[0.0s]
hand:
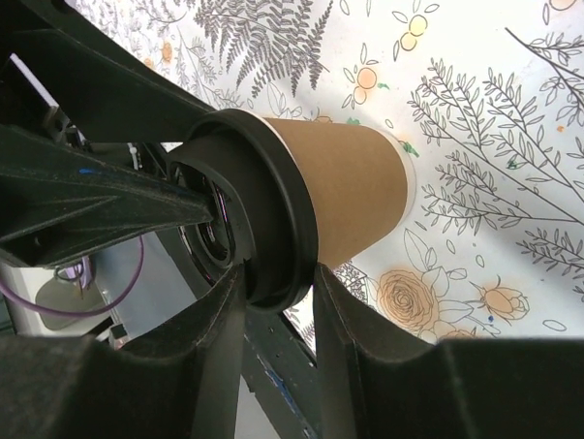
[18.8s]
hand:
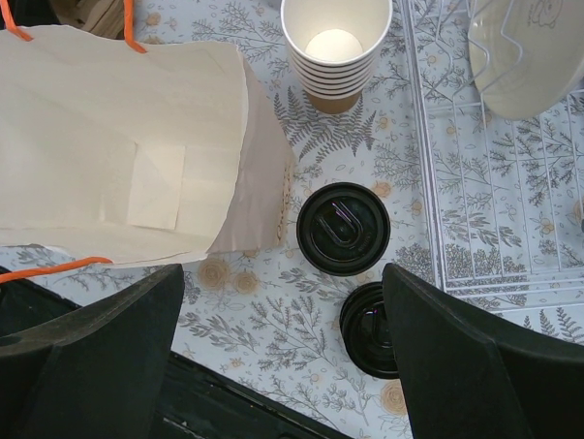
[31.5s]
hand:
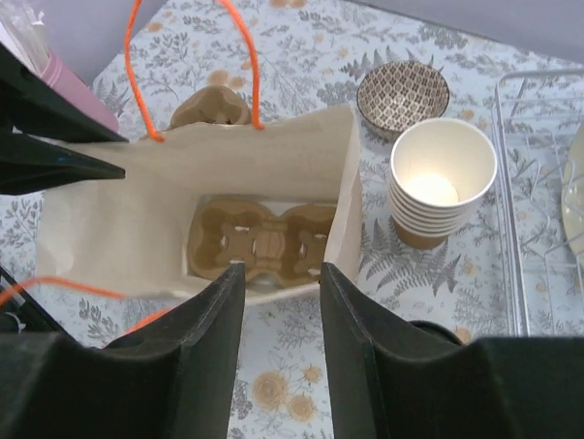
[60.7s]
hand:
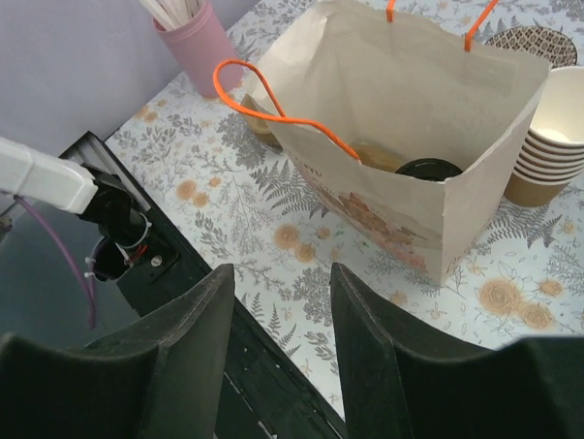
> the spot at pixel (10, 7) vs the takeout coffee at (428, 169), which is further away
the spot at pixel (10, 7)
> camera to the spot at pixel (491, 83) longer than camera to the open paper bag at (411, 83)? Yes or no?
no
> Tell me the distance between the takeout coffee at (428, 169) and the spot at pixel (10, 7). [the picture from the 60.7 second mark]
69.3 centimeters
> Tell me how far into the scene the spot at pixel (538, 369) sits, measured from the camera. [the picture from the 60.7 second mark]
3.3 centimeters
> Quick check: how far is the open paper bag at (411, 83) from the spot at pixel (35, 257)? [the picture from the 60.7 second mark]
72.2 centimeters
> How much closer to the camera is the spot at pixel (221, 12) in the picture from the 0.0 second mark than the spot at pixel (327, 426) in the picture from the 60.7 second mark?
15.7 centimeters
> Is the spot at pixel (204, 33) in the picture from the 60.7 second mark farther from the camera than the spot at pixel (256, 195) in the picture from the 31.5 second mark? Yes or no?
yes
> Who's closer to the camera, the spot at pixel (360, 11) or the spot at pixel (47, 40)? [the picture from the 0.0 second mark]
the spot at pixel (47, 40)
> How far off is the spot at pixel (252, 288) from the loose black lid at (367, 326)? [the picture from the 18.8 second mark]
14.8 centimeters
